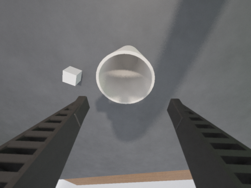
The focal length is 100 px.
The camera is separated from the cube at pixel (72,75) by 8 inches.
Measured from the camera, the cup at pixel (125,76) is 7 inches away.
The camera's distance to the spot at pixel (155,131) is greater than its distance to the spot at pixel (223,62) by 6 inches.
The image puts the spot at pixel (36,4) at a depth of 6 inches.
